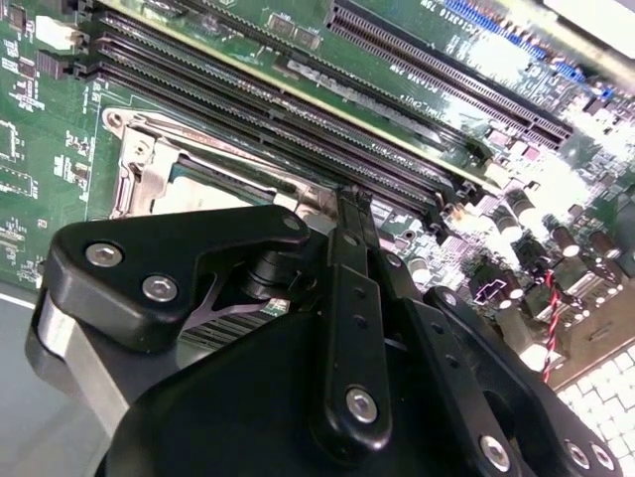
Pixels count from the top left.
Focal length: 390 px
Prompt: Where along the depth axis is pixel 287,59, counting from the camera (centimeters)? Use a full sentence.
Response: Measured from the camera, pixel 287,59 is 11.8 cm away.

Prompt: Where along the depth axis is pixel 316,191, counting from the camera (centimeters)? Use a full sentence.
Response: Measured from the camera, pixel 316,191 is 15.8 cm away.

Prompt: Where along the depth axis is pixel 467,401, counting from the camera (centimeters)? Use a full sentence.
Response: Measured from the camera, pixel 467,401 is 7.3 cm away.

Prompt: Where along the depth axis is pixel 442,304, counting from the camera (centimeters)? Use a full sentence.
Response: Measured from the camera, pixel 442,304 is 11.4 cm away.

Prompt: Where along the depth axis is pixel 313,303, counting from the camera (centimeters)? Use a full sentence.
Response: Measured from the camera, pixel 313,303 is 9.8 cm away.

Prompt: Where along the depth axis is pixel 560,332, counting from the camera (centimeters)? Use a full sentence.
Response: Measured from the camera, pixel 560,332 is 17.7 cm away.

